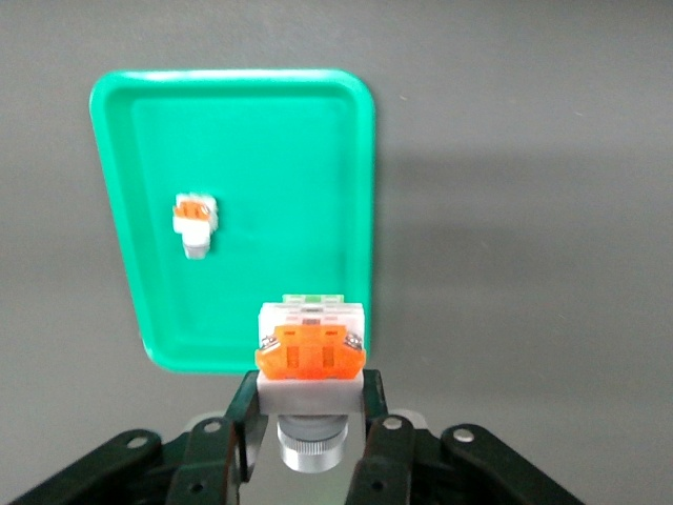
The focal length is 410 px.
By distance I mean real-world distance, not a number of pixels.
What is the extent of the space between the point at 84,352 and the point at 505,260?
0.530m

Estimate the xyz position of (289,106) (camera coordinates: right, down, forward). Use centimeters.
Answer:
(-4.8, -14.5, 39.1)

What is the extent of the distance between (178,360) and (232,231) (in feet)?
0.580

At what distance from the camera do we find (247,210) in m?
0.435

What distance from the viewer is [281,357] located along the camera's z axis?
136 millimetres

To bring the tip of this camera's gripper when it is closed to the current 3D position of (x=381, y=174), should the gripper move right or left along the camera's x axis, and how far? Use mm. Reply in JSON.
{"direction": "right", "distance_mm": 52}

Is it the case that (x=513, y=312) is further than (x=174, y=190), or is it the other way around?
(x=513, y=312)

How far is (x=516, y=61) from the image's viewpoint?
0.368 metres

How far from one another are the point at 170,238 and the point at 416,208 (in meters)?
0.271

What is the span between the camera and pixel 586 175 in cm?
40.5

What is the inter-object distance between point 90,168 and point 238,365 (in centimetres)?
27.1

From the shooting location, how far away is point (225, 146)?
0.410 m

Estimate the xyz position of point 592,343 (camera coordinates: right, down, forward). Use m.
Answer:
(0.301, 0.103, 0.481)

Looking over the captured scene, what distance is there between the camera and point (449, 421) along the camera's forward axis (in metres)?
0.538

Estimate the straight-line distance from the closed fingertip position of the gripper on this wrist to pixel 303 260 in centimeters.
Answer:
29.7

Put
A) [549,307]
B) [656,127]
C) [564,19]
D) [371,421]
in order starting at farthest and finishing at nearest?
[549,307]
[656,127]
[564,19]
[371,421]

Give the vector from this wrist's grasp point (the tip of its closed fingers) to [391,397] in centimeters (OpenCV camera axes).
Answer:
(7.8, 11.9, 36.2)

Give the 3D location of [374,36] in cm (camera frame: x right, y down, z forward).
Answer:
(3.2, -20.0, 36.6)

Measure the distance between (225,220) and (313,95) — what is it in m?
0.161

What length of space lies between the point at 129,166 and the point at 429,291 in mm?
344

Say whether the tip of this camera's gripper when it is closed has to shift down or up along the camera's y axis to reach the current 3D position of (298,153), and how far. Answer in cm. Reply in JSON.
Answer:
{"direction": "up", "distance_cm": 16.6}

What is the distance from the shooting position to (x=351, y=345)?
0.438ft

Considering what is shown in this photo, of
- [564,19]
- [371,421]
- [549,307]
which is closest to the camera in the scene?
[371,421]

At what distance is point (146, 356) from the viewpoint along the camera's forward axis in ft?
1.704

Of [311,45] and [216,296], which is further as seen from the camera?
[216,296]

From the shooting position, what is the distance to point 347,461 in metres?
0.577
